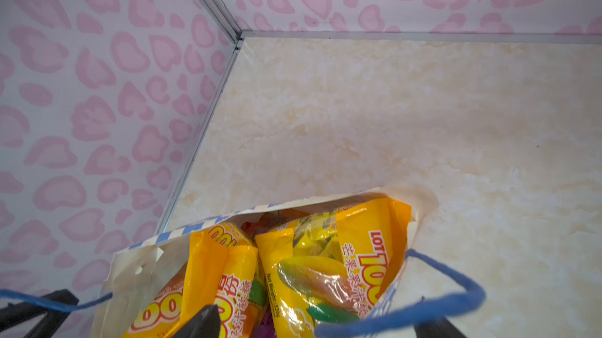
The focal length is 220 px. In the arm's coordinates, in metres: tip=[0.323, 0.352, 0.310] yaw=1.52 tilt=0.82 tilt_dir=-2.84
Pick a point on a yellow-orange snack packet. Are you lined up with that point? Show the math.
Yellow-orange snack packet: pixel (333, 256)
Where the gripper would land if lowered vertically: (356, 287)
Offset right in the picture ≈ -0.021 m
Offset up in the picture ≈ 0.025 m
Picture right, in the arm's axes = (cos(yaw), sin(yaw)) = (cos(1.52), sin(1.52)) = (0.051, 0.999)
Picture up, in the arm's axes = (-sin(yaw), cos(yaw)) = (-0.999, 0.051)
Move = offset right × picture right + offset up × picture up = -0.021 × (0.051, 0.999) + 0.025 × (-0.999, 0.051) = (-0.026, -0.020) m
New position = tip + move = (0.323, 0.352) + (-0.026, -0.020) = (0.297, 0.332) m
Length of the move = √((-0.026)² + (-0.020)²) = 0.033 m
Lined up (within 0.02 m)? 0.033 ≥ 0.02, so no
